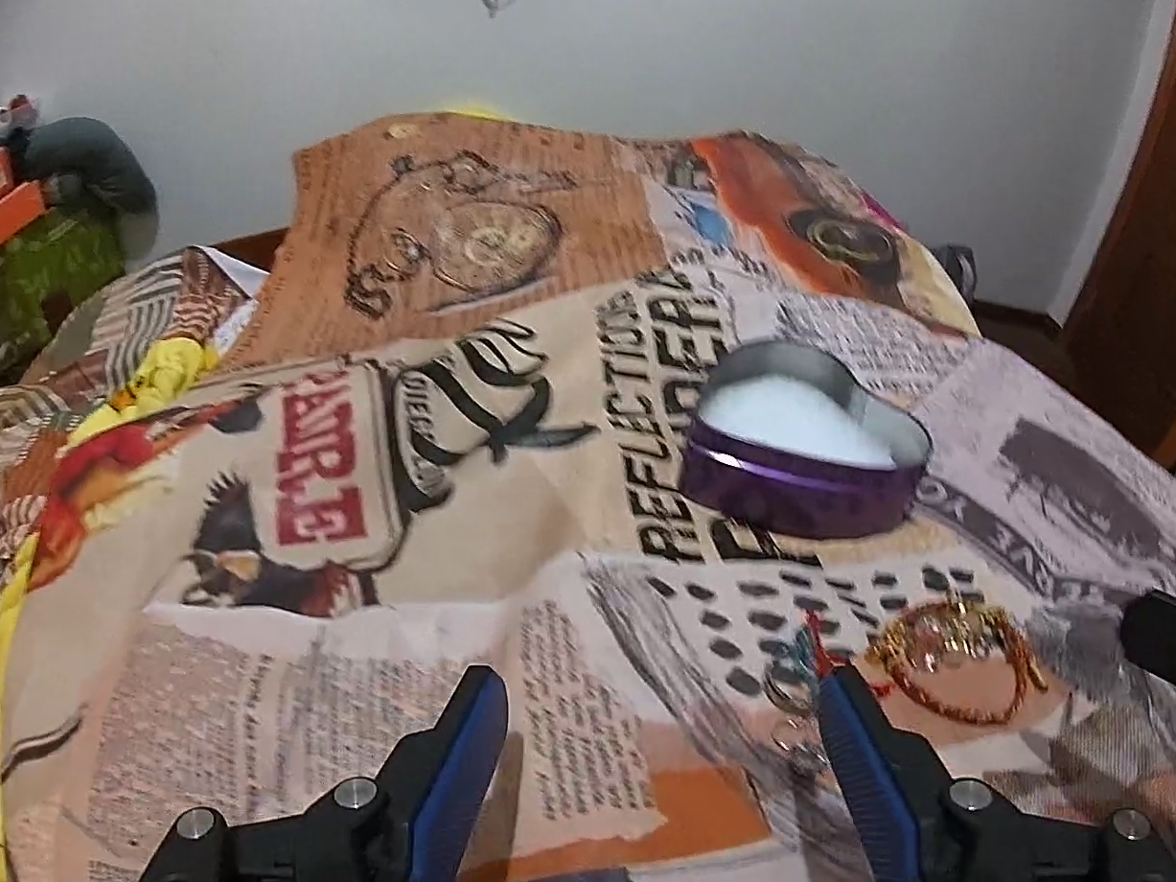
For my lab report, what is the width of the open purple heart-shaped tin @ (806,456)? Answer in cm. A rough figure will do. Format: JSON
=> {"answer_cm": 9}
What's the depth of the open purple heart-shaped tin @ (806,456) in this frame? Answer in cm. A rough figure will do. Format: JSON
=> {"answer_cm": 20}
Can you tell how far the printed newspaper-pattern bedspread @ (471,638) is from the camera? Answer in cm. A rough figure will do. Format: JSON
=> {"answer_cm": 17}
